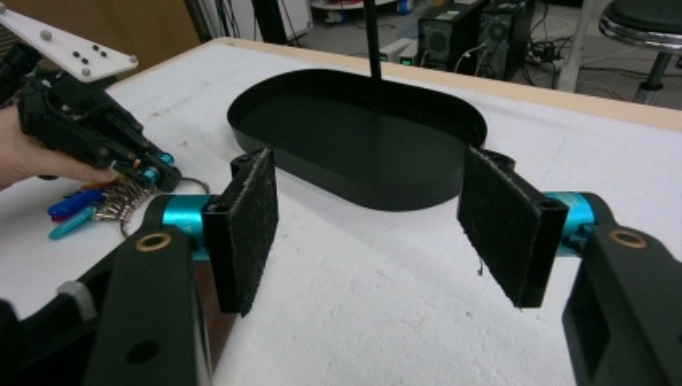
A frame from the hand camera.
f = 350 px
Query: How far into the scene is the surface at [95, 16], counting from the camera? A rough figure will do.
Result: 153 cm.
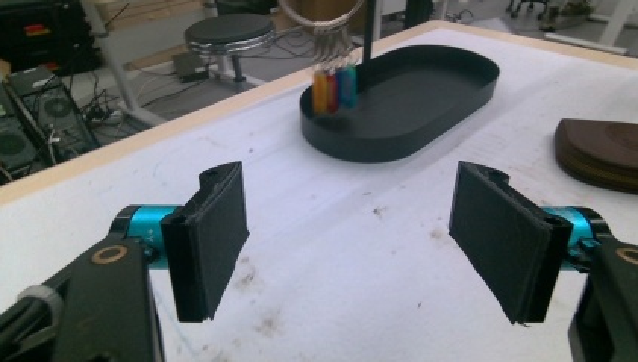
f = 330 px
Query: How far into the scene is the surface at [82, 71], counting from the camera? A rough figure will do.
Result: 211 cm.
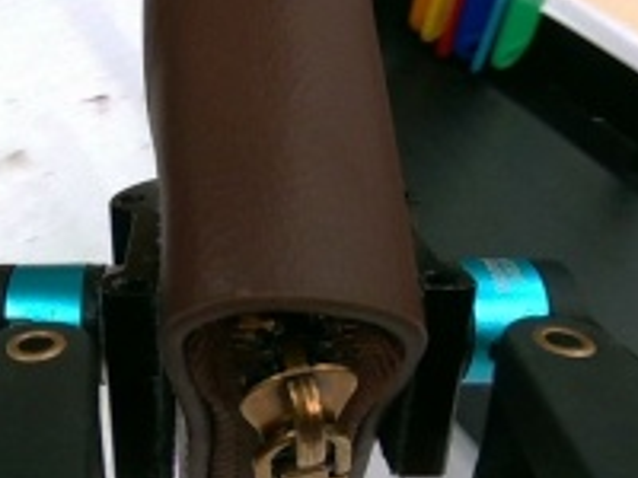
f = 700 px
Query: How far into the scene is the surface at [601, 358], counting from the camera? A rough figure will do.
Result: 8 cm.
